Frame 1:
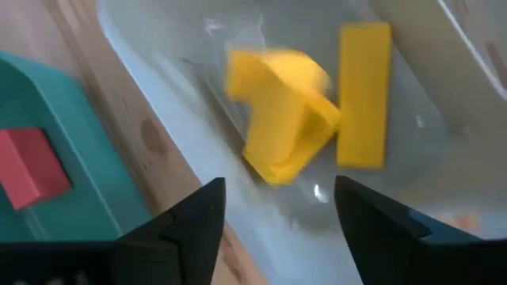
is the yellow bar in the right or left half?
right
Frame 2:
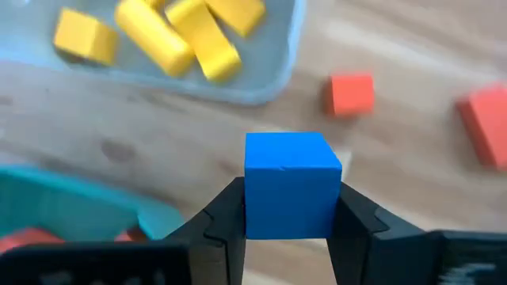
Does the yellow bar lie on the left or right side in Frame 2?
left
